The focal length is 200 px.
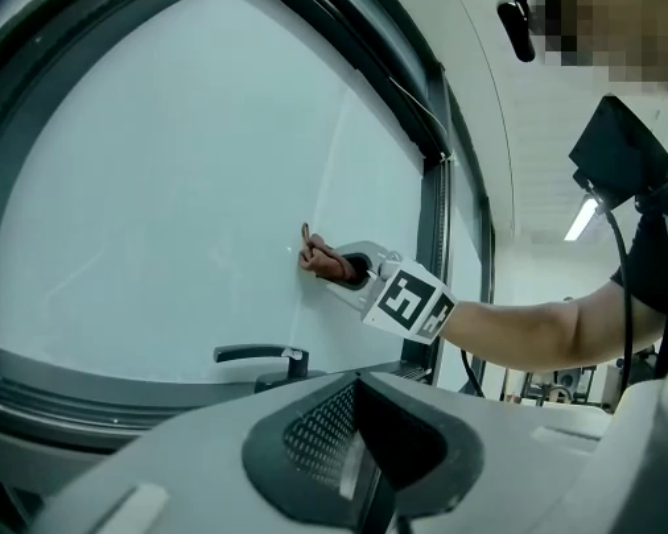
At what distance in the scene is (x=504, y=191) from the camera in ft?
5.757

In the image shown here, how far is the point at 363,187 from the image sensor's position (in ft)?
1.418

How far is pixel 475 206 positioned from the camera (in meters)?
1.660

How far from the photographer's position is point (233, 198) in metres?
0.252

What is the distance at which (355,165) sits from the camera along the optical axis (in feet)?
1.362

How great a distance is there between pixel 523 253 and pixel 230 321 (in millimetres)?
3959

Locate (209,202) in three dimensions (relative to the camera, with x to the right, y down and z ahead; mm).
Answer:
(-159, -82, 232)

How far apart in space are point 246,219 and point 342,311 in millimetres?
237

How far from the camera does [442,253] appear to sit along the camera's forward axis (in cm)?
55.8

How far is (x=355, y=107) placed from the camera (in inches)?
16.38

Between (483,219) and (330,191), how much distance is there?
2347 mm

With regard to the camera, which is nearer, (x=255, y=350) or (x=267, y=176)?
(x=255, y=350)

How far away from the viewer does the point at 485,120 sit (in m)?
1.115

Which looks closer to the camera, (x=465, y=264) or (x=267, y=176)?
(x=267, y=176)

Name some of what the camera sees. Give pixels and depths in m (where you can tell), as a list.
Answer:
- lever (252,351): 0.216 m
- glass (159,219)
- cloth (317,257): 0.285 m

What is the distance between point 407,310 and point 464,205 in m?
1.430

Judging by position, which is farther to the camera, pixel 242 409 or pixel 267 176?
pixel 267 176

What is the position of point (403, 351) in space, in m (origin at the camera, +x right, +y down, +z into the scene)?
(0.205, 0.255, 0.544)
